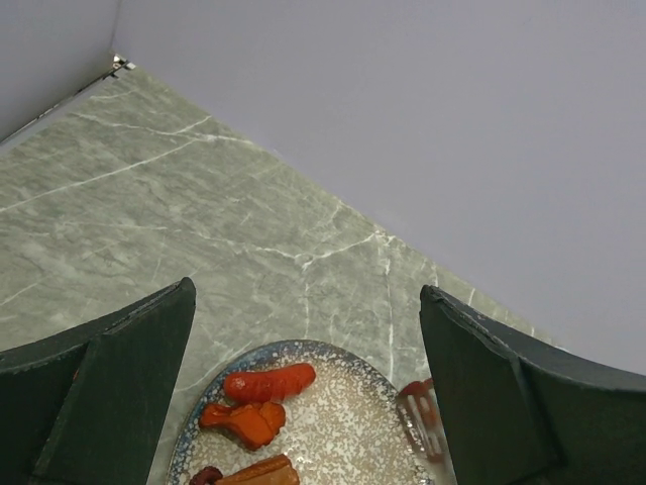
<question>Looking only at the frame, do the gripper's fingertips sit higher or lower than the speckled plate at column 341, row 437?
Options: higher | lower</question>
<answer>higher</answer>
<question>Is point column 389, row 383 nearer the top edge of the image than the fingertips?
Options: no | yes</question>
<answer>no</answer>
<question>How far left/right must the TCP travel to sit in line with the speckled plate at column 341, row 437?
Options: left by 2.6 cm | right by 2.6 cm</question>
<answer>right by 2.6 cm</answer>
